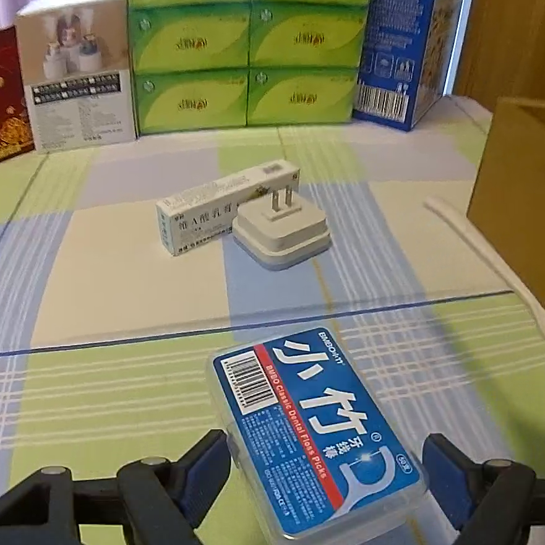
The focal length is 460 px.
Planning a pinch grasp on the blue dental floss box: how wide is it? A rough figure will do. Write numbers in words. Five centimetres.
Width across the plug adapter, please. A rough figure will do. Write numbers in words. Seven centimetres.
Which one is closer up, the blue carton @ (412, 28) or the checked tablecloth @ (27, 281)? The checked tablecloth.
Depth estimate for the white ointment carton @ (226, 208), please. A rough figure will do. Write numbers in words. Thirty-five centimetres.
